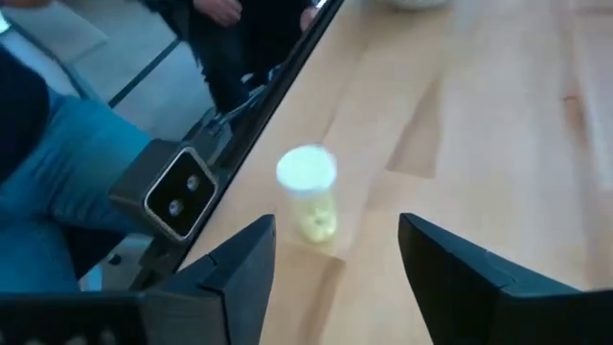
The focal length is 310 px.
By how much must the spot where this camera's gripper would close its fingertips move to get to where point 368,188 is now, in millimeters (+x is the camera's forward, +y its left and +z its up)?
(98, -26, 8)

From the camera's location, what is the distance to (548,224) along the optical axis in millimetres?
177

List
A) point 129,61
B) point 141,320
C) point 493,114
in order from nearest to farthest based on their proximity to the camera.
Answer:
point 141,320, point 493,114, point 129,61

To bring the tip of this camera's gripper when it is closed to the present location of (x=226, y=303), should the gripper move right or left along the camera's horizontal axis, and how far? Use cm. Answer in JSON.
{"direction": "left", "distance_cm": 2.7}

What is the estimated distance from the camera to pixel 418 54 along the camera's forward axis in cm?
29.0

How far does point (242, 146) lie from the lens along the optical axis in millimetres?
244

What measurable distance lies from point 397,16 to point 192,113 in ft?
4.912

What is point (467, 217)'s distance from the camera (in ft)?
0.611

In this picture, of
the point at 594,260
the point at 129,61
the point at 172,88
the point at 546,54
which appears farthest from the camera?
the point at 129,61

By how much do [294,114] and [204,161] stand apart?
8.8cm

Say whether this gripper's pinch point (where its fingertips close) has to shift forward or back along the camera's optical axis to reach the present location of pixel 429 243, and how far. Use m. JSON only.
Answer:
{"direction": "back", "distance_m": 0.026}

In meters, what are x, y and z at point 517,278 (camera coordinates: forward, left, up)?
(0.062, -0.041, -0.021)

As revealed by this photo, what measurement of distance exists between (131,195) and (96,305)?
14.2 cm

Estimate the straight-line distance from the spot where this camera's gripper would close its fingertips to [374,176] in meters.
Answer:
0.109

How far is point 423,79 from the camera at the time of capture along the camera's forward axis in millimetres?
267

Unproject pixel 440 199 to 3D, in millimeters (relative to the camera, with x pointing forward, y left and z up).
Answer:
(195, -80, -17)

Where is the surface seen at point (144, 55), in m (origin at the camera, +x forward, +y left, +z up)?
(2.051, 1.126, 0.786)

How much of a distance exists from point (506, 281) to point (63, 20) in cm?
68.2

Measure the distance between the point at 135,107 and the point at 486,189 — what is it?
6.322 feet

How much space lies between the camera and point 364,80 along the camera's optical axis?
0.276 m

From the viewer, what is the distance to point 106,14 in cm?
249.8

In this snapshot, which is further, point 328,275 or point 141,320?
point 328,275

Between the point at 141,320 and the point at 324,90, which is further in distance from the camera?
the point at 324,90

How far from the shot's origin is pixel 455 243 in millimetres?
80

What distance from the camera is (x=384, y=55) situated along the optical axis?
0.295 metres

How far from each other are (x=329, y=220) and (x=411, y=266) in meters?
0.087

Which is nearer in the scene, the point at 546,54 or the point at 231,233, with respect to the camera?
the point at 231,233
